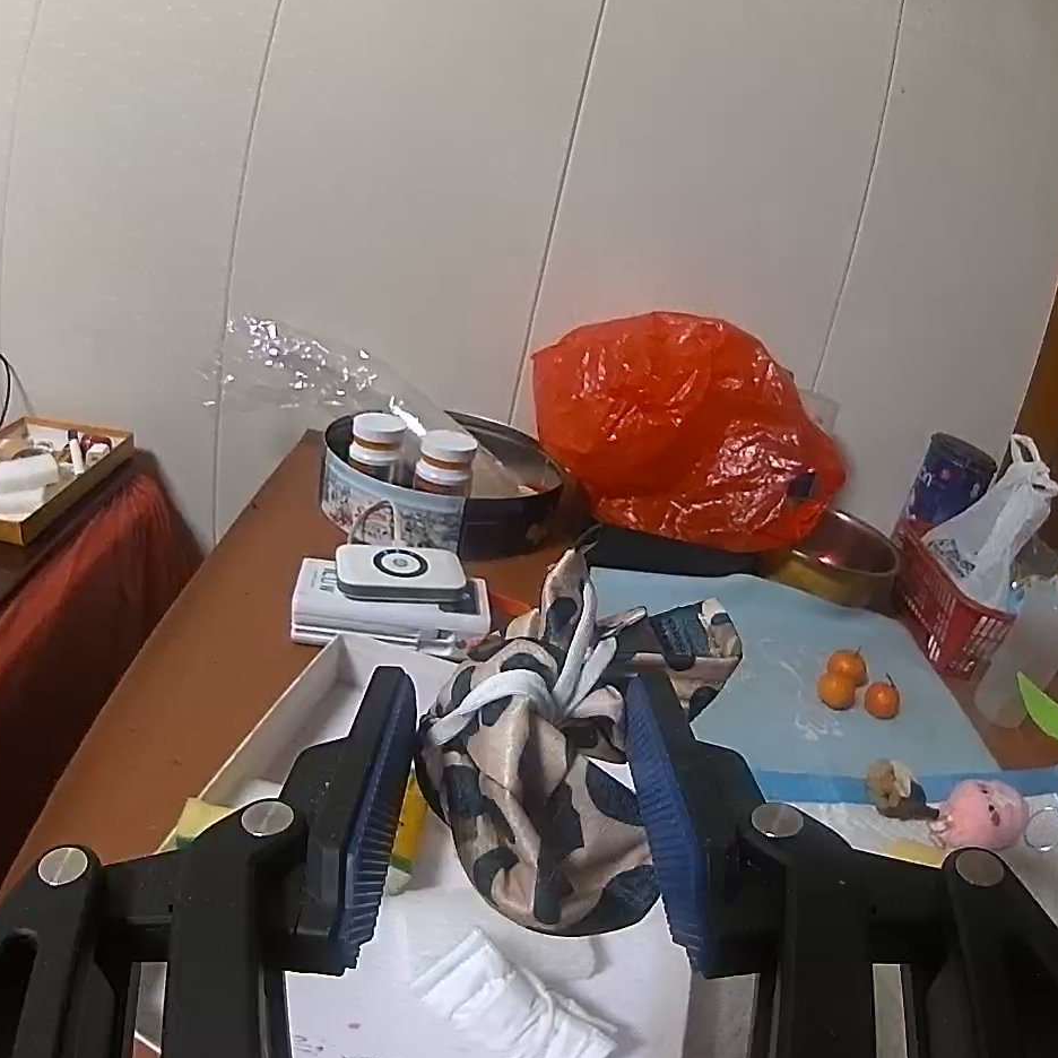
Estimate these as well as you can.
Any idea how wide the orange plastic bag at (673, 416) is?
Looks like 24.0 centimeters.

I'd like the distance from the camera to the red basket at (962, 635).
Depth: 61.8 centimeters.

